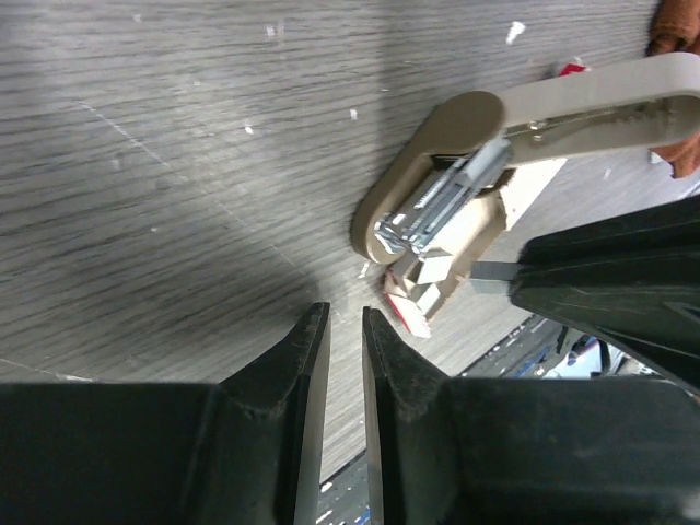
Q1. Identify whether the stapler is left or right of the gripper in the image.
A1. right

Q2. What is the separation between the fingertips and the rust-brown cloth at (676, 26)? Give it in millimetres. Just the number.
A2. 246

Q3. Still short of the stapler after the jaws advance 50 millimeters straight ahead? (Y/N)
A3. N

